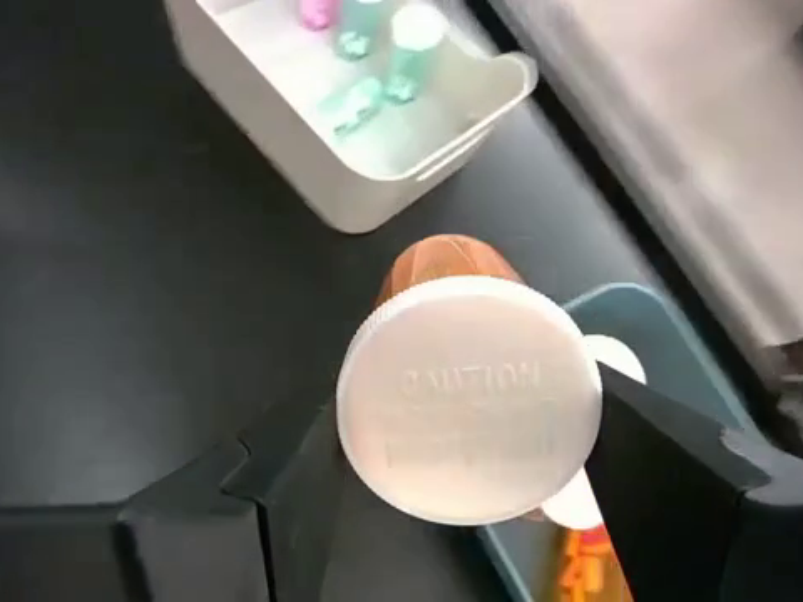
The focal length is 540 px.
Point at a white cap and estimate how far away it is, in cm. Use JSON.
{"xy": [470, 393], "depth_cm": 9.3}
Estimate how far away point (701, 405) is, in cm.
29.6
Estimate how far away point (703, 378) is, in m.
0.291
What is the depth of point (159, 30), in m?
0.354
